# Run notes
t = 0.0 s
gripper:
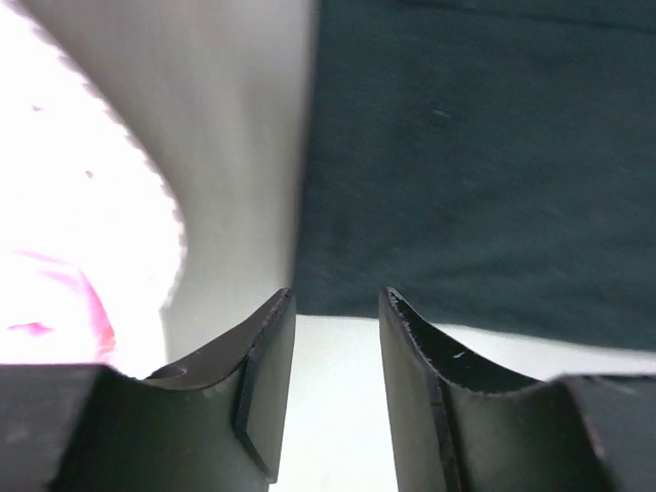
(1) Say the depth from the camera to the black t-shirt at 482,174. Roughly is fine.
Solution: 0.17 meters from the camera.
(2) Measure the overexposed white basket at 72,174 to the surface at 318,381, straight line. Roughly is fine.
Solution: Around 0.16 meters.
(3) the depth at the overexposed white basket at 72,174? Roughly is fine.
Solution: The overexposed white basket at 72,174 sits about 0.17 meters away.
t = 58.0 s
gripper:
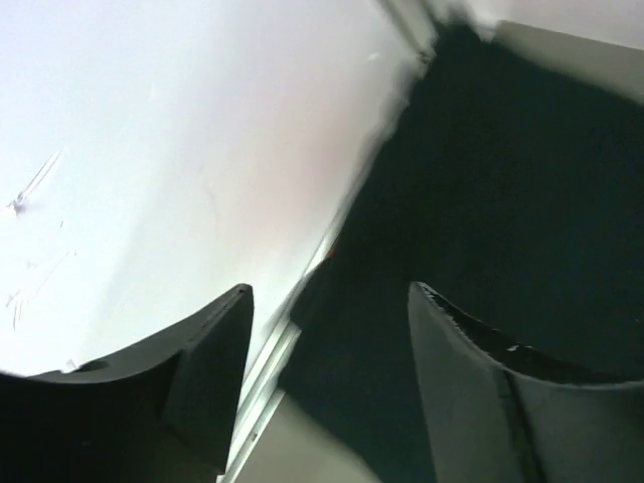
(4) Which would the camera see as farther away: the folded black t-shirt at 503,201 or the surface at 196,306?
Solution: The surface at 196,306 sits farther back.
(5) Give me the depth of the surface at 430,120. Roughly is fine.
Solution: 0.27 meters.
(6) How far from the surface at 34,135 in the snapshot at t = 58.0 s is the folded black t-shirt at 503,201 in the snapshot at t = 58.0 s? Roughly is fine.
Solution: approx 0.24 meters
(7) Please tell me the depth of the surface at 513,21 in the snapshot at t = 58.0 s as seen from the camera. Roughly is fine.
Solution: Maybe 0.26 meters.
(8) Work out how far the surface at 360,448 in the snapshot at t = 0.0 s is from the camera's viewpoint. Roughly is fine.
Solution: I'd say 0.25 meters.
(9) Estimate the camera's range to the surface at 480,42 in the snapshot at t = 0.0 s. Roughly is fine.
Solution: I'd estimate 0.15 meters.
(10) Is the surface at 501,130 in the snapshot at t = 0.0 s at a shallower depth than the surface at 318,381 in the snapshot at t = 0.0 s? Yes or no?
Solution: yes
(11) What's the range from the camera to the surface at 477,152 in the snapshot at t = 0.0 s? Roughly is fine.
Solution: About 0.17 meters from the camera.
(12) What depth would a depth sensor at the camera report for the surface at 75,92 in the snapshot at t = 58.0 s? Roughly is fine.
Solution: 0.17 meters.
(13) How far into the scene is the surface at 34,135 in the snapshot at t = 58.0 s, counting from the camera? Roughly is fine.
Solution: Close to 0.17 meters.
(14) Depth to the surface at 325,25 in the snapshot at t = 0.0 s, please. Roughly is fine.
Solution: Looks like 0.15 meters.
